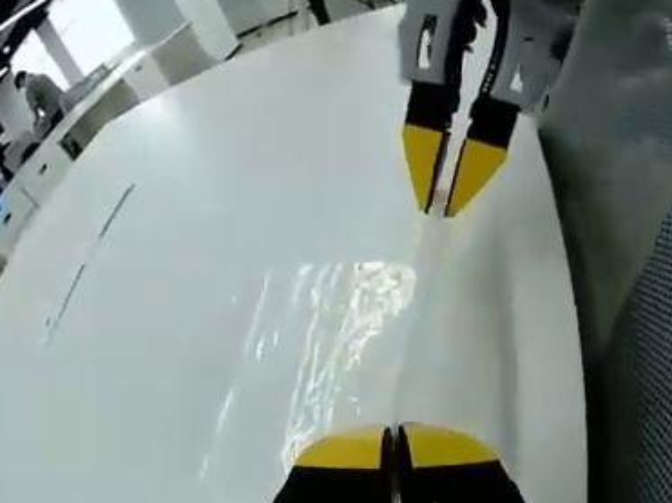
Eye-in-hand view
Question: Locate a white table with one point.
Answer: (140, 321)

